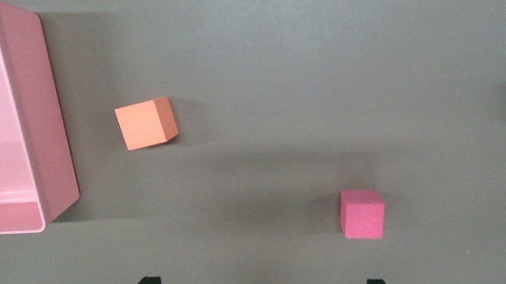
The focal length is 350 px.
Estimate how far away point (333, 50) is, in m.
0.528
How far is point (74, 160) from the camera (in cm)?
57.5
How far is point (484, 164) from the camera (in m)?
0.573
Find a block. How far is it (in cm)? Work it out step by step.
Position in the image: (147, 124)
Edges: (122, 130), (173, 116)
Size in the image = sqrt((173 - 122)^2 + (130 - 116)^2) = 53 px
Actual size: about 7.8 cm
Distance from the camera = focal length * actual size / size in the image = 350 * 7.8 / 53 = 51.5 cm
